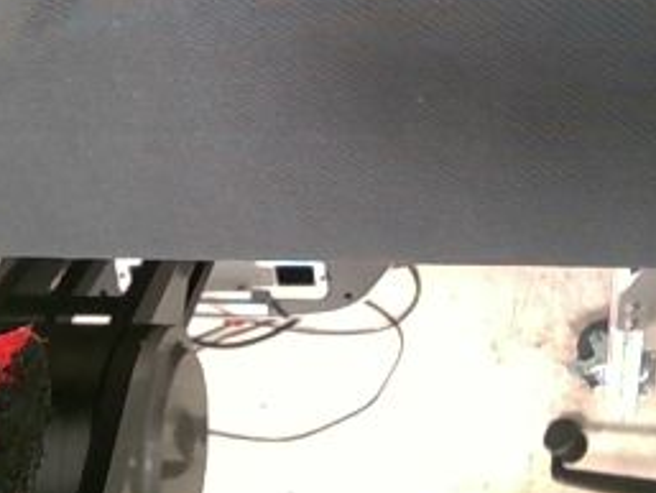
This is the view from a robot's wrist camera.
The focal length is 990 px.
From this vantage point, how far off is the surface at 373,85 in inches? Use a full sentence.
The surface at 373,85 is at a depth of 6.1 in.
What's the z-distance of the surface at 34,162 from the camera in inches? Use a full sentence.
The surface at 34,162 sits 6.7 in from the camera.
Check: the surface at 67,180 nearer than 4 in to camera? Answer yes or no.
no
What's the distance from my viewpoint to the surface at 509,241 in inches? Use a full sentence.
The surface at 509,241 has a depth from the camera of 6.8 in.
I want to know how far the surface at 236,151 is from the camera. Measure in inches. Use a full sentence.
The depth of the surface at 236,151 is 6.5 in.
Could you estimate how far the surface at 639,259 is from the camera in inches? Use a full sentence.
The z-distance from the camera to the surface at 639,259 is 6.9 in.
